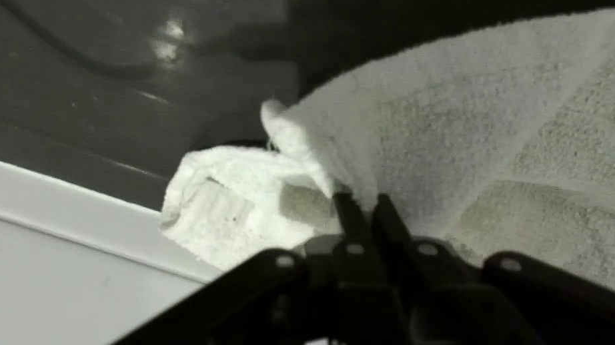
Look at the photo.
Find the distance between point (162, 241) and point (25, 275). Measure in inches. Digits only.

2.8

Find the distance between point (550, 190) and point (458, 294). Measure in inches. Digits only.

5.2

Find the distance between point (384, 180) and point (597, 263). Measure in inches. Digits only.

4.4

